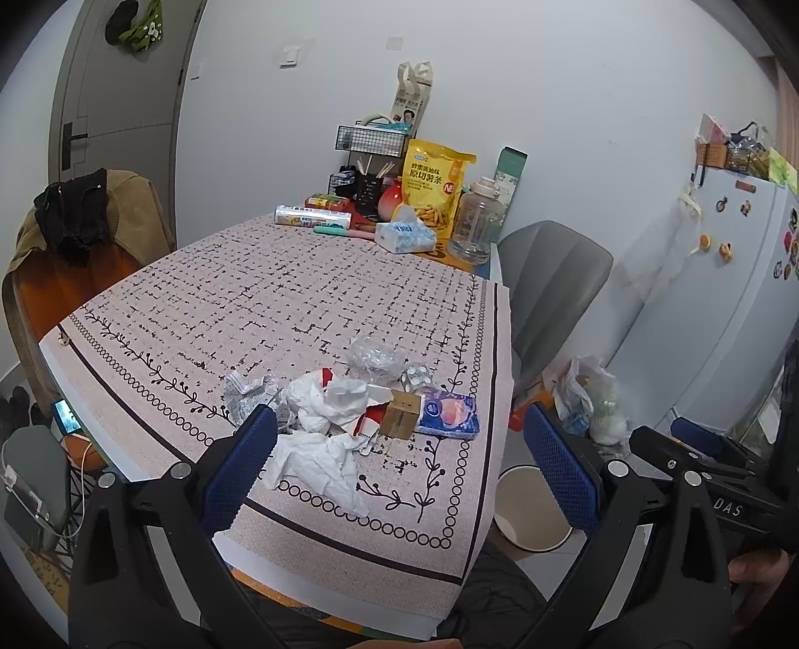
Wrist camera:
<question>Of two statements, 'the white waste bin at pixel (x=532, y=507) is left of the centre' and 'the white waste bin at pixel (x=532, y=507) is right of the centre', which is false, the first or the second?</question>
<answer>the first</answer>
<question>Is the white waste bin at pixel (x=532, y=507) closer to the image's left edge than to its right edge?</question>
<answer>no</answer>
